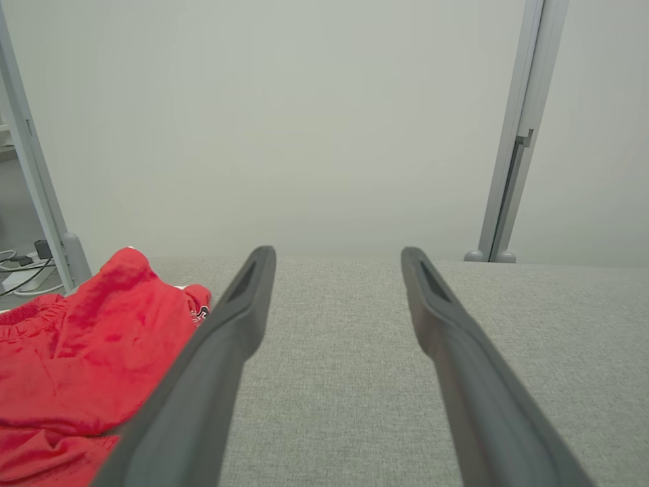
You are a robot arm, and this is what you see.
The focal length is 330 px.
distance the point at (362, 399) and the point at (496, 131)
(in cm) Roughly 58.6 centimetres.
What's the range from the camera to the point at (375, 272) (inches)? Roughly 16.8 inches.
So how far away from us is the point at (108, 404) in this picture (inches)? Roughly 9.1 inches.
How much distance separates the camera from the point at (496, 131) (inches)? Roughly 24.1 inches.
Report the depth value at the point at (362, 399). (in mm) Roughly 241 millimetres.
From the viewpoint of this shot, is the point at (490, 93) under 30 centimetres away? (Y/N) N.
